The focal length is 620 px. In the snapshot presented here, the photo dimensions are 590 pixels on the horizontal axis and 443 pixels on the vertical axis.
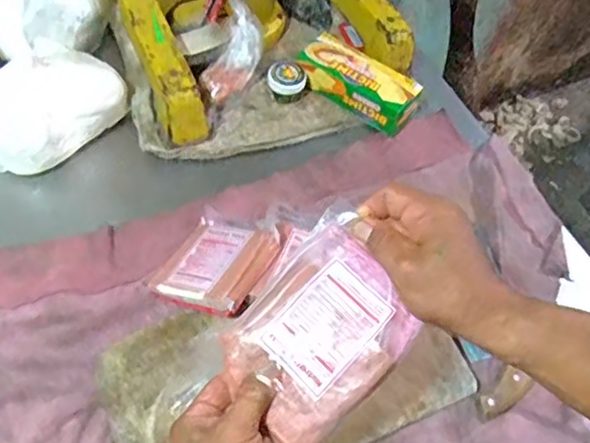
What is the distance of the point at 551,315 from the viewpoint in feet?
1.317

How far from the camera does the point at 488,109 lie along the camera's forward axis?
193.2 cm

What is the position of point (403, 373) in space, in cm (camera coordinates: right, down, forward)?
(10.6, 14.8, 60.6)

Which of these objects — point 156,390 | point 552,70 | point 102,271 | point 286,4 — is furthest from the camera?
point 552,70

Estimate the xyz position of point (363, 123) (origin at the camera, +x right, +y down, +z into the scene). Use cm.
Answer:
(9.0, -12.9, 81.6)

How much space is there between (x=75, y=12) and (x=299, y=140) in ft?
1.060

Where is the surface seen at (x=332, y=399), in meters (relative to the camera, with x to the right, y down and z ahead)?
(0.027, 0.125, 0.437)

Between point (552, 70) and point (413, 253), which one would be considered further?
point (552, 70)

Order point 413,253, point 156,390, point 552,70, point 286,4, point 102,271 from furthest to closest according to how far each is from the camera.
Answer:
point 552,70
point 286,4
point 102,271
point 156,390
point 413,253

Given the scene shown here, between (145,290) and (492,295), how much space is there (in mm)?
368

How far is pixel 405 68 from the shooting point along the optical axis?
2.816ft

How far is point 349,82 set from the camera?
803mm

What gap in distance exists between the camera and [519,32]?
5.413ft

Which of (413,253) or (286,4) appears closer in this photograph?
(413,253)

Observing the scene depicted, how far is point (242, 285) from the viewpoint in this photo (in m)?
0.603

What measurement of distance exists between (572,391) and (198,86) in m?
0.546

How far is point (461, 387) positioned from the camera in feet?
2.024

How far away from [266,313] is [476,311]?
153 mm

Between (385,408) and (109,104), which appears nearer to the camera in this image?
(385,408)

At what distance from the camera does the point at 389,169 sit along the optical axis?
2.574 feet

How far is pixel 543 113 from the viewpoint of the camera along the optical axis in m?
1.988

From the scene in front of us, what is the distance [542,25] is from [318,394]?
160.5cm
